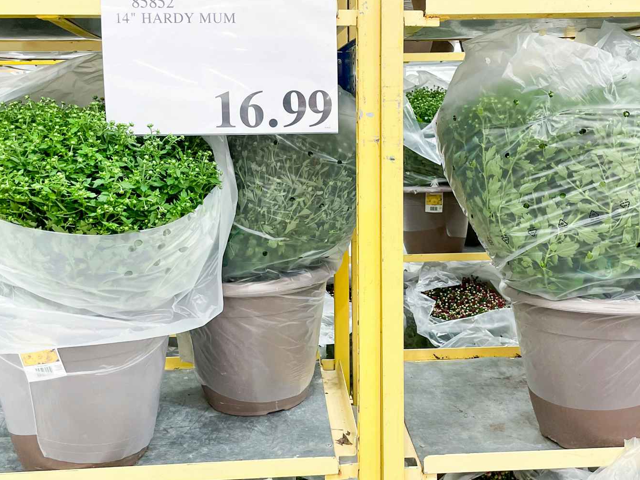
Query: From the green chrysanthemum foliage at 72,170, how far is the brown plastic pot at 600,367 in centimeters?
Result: 97 centimetres
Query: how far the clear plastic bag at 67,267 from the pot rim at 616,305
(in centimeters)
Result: 93 centimetres
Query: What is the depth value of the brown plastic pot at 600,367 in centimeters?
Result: 139 centimetres
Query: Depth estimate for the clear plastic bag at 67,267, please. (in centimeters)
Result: 123 centimetres
